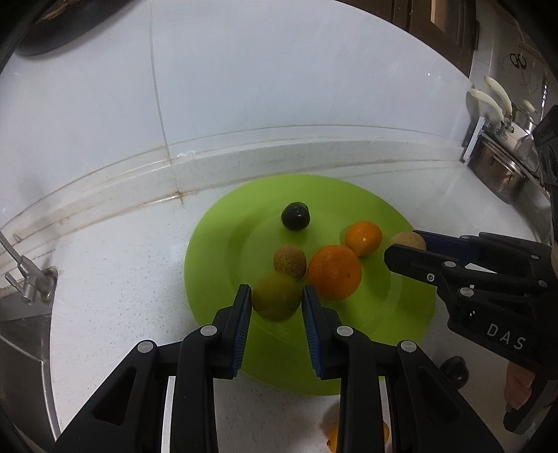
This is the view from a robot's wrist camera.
(1) Less than 550 mm between the lens and pixel (221, 144)? (yes/no)
Solution: Yes.
(2) How much distance separates the camera from pixel (362, 308)?
Solution: 150 mm or so.
(3) Need to know if pixel (401, 243) is further from the camera than pixel (167, 282). (yes/no)
Solution: No.
(4) Pixel (160, 106) — depth?
Solution: Around 167 mm.
(5) If you stretched a string from pixel (351, 125) straight to pixel (167, 282), how long would it be?
Solution: ~307 mm
(6) Quick one: pixel (351, 125) or pixel (441, 148), which is farther out from the camera?
Solution: Pixel (441, 148) is the more distant one.
(7) Taking depth into account, what's the distance between pixel (441, 148) and pixel (160, 106)?
Solution: Close to 547 mm.
(8) What's the distance between pixel (362, 308) and pixel (221, 144)?
Solution: That's roughly 222 mm.
